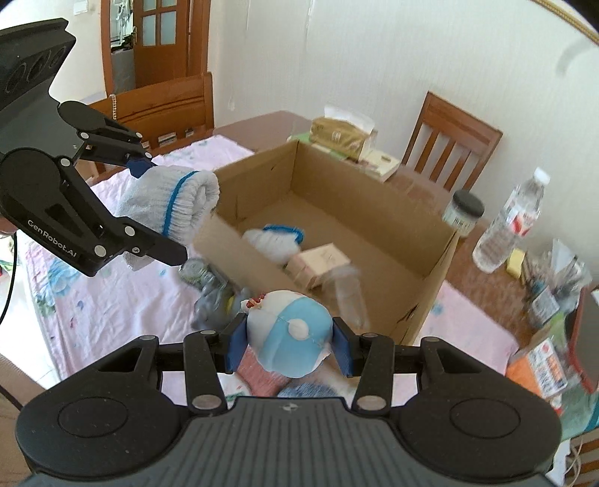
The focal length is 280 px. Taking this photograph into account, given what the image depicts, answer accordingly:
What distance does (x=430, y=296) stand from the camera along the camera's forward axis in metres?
0.245

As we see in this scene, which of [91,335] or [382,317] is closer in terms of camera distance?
[91,335]

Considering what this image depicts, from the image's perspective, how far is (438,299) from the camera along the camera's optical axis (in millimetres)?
377

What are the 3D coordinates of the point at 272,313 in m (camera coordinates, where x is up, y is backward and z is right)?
(-0.024, -0.119, -0.008)

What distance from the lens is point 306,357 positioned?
0.381 ft

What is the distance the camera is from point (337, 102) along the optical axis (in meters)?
1.334

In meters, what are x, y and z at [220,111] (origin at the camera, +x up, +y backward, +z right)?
(1.168, -1.984, -0.560)

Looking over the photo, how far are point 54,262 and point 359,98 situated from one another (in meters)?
1.433

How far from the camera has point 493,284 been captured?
416mm

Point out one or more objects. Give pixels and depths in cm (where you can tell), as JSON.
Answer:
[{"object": "red bead string", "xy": [254, 302]}, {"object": "box", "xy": [374, 232], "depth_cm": 41.8}, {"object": "small beige carton", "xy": [318, 262], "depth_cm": 34.8}, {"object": "grey toy", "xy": [213, 304], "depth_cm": 28.3}, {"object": "pink cloth", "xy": [112, 300], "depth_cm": 30.5}, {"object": "cap", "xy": [168, 202], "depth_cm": 16.4}]

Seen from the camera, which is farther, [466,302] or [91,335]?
[466,302]

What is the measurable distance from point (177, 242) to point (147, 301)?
0.198 meters

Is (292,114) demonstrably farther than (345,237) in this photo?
Yes

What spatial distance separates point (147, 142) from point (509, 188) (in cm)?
140.2

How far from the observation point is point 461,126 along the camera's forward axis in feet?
3.093

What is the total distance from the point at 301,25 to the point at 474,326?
1.635 m

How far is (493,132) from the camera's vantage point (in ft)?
2.780

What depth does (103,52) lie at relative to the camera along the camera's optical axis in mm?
1047
